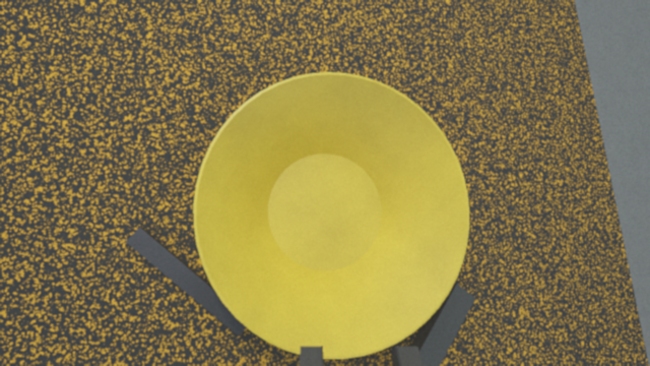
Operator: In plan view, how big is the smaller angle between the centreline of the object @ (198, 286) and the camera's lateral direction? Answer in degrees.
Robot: 41
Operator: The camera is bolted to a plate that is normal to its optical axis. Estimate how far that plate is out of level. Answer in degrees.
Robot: 15
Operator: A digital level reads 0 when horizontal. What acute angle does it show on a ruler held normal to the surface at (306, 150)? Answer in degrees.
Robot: 42
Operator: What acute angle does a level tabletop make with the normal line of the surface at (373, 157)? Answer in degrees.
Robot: 41
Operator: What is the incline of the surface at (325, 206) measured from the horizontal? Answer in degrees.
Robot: 0
